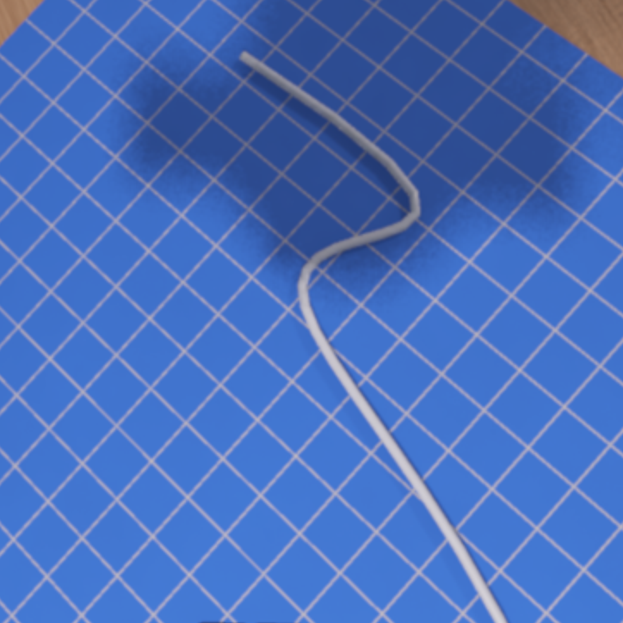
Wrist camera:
Query: Left or right of the claw is the surface at (135, 363)?
Result: left
Query: How far does the arm still need to advance before the fingertips are even with the surface at (24, 145)? Measure in metres.
Result: 0.186 meters
Query: Distance from the jaw tips to the surface at (274, 513) along the approach axis? Measure in metres.
Result: 0.105 meters
Query: Along the approach axis only, how far from the fingertips to the surface at (135, 363)? Measure in metres.
Result: 0.137 meters
Query: I need to point straight at the surface at (24, 145). How much left/right, how much up/down? Measure in metres.
Result: left 0.096 meters and up 0.074 meters
